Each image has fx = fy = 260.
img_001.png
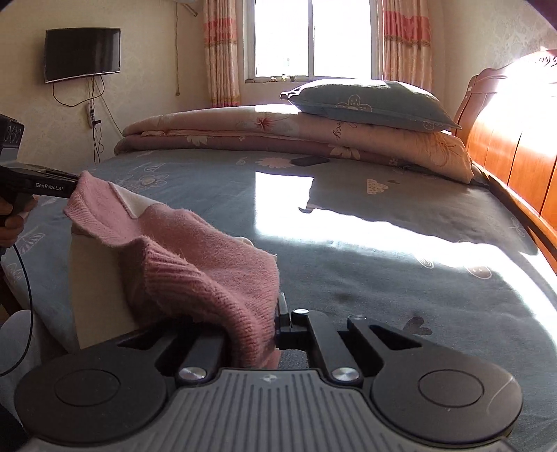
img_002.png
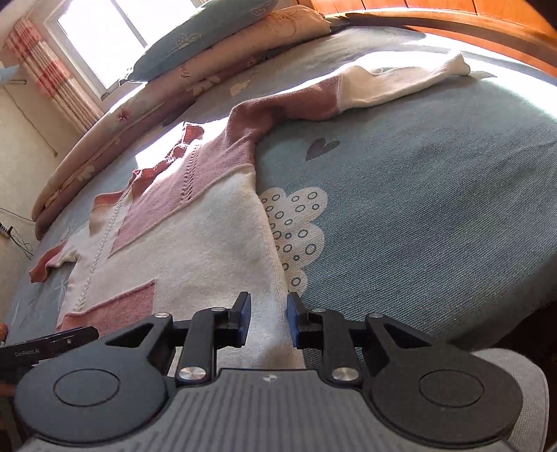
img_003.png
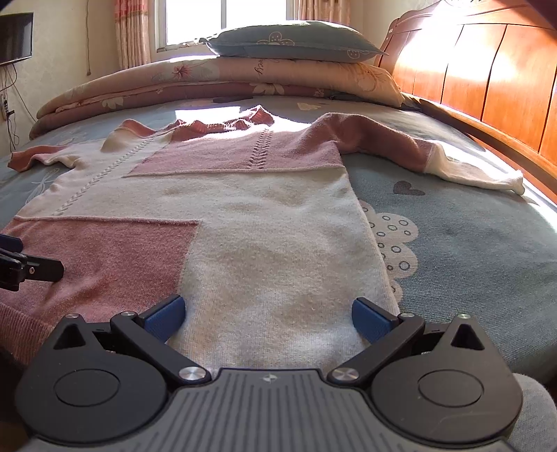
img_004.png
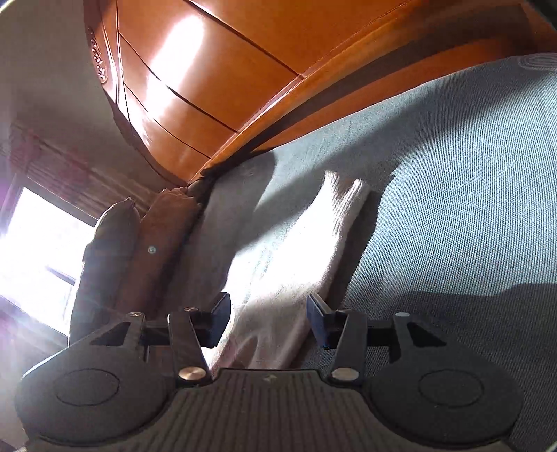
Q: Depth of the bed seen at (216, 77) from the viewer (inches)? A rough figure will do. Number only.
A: 14
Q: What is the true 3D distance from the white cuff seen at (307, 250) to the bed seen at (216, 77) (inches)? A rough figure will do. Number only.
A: 13
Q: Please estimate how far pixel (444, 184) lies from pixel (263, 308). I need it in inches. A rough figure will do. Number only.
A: 7
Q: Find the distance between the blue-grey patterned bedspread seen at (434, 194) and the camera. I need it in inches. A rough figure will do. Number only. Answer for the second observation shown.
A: 7
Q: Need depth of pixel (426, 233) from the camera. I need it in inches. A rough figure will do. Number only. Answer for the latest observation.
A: 5
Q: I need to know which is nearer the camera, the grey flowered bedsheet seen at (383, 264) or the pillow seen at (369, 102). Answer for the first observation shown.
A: grey flowered bedsheet
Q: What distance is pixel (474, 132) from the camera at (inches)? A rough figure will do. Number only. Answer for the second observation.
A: 7
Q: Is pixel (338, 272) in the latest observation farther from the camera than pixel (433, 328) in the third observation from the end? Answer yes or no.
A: Yes
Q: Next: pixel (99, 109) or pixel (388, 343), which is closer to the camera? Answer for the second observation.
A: pixel (388, 343)
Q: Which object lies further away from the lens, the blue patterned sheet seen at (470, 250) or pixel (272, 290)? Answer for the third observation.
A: blue patterned sheet seen at (470, 250)
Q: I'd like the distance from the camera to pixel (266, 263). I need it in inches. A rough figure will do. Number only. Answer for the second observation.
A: 8
